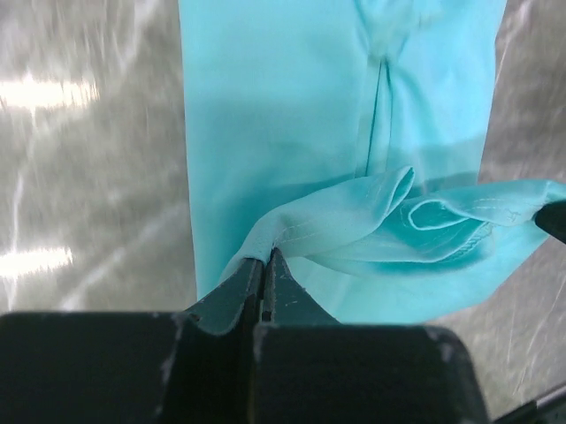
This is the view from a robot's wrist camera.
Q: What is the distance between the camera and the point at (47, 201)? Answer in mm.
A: 173 millimeters.
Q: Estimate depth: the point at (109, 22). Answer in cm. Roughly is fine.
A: Around 17 centimeters.
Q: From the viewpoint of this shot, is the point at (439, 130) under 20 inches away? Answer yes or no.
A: Yes.
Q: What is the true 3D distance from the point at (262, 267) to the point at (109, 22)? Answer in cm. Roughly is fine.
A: Just about 14 centimeters.
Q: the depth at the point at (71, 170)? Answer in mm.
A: 174 millimeters.
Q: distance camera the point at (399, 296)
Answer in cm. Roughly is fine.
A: Depth: 25 centimeters.
